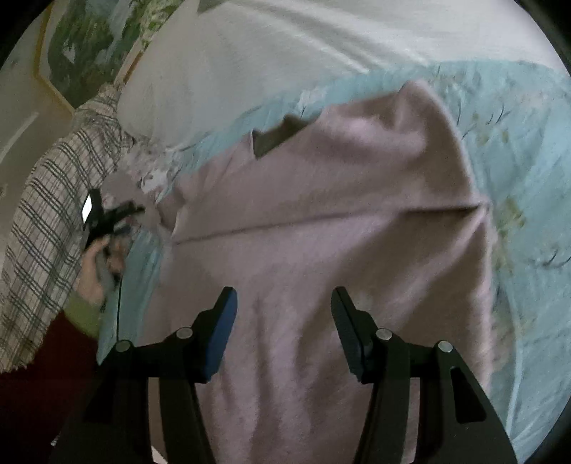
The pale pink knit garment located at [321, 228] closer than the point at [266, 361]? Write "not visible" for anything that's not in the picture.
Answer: No.
